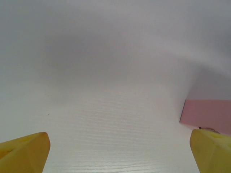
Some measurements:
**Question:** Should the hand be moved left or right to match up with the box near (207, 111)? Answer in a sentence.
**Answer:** To grasp the box near (207, 111), the jaws have to slide right.

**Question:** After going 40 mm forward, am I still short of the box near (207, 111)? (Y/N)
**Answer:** Y

